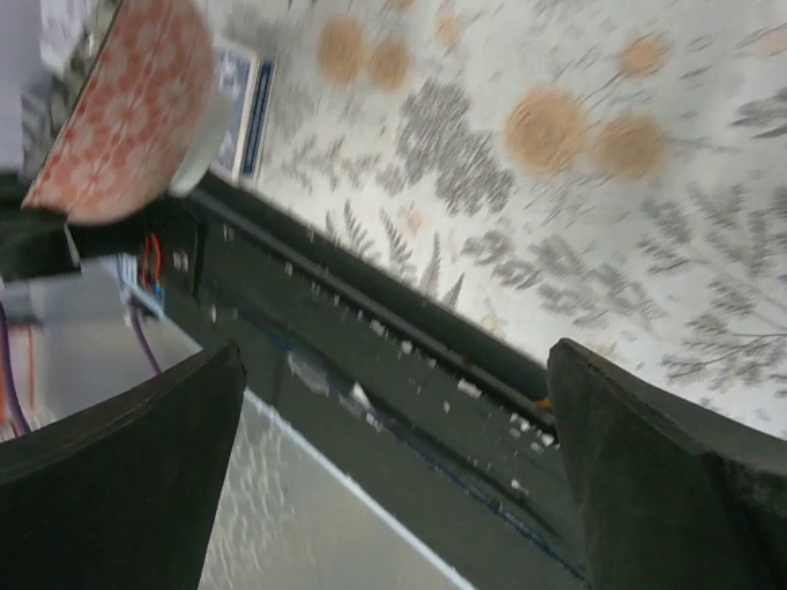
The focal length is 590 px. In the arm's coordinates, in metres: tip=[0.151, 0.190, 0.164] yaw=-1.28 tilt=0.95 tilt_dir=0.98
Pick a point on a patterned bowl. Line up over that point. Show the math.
Patterned bowl: at (131, 91)
Going straight down, the gripper lands at: (627, 266)
Gap right in the picture ≈ -0.102 m
Gap up in the picture ≈ 0.071 m
Picture right, in the arm's axes = (cos(yaw), sin(yaw)) = (cos(-1.28), sin(-1.28)) = (0.287, -0.958)
Picture up, in the arm's axes = (-sin(yaw), cos(yaw)) = (0.958, 0.287)
Move = gap right · picture right + gap up · picture up = -0.102 · (0.287, -0.958) + 0.071 · (0.958, 0.287) = (0.039, 0.118) m
Goal = tip + move = (0.151, 0.190) + (0.039, 0.118) = (0.190, 0.308) m
Distance to move = √(0.039² + 0.118²) = 0.124 m
Lined up before moving (within 0.02 m)? 0.124 ≥ 0.02, so no
